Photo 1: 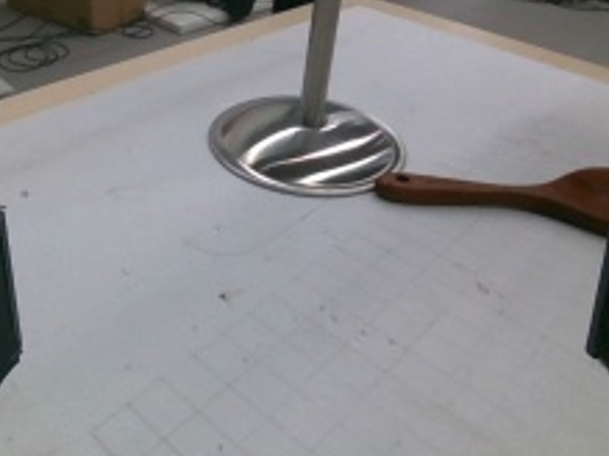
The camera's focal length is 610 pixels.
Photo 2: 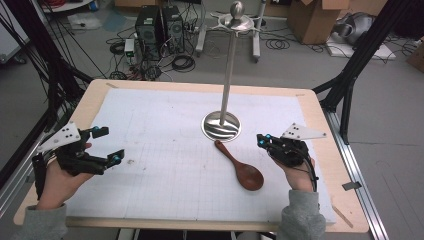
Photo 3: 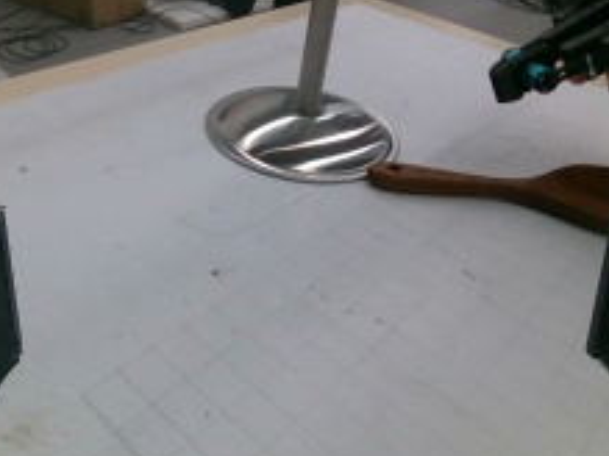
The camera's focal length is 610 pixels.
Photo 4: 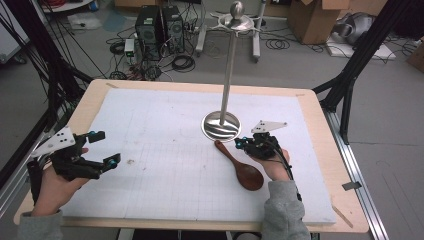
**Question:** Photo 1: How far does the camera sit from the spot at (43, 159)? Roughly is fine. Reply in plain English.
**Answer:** The range from the camera to the spot at (43, 159) is 41 centimetres.

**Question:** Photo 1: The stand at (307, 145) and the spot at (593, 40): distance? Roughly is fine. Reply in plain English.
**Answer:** Taking depth into account, the stand at (307, 145) and the spot at (593, 40) are 269 centimetres apart.

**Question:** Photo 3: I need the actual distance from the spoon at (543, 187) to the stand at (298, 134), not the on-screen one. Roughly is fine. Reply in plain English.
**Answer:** The straight-line distance between the spoon at (543, 187) and the stand at (298, 134) is 18 centimetres.

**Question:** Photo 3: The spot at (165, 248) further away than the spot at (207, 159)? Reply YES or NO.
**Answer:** NO

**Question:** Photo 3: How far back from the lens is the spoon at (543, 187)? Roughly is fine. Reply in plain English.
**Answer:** Measured from the camera, the spoon at (543, 187) is 43 centimetres away.

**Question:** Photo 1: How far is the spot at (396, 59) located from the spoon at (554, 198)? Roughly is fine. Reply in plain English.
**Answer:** distance from the spot at (396, 59) to the spoon at (554, 198) is roughly 27 centimetres

